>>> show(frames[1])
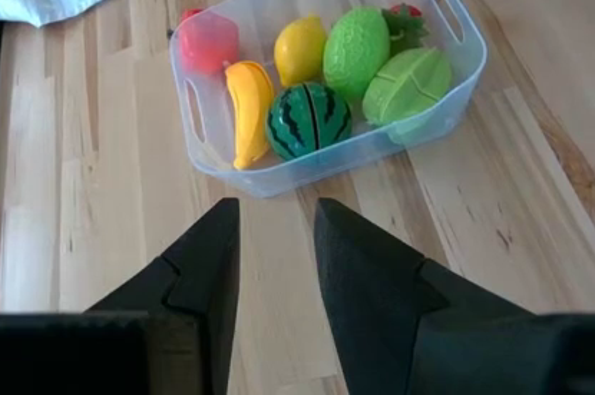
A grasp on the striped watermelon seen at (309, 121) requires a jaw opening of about 0.061m.
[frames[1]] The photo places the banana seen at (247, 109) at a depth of 0.353m.
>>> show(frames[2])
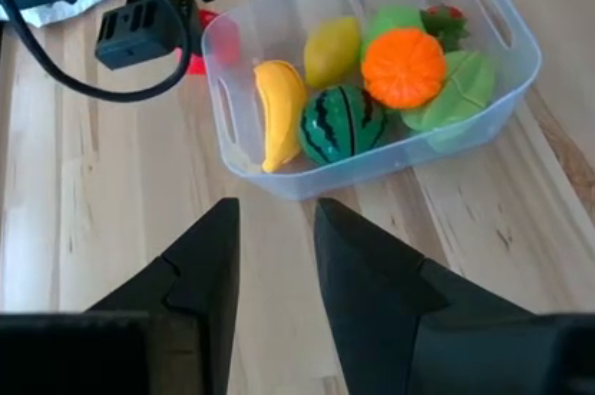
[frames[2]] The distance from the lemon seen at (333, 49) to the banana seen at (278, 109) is 0.063m.
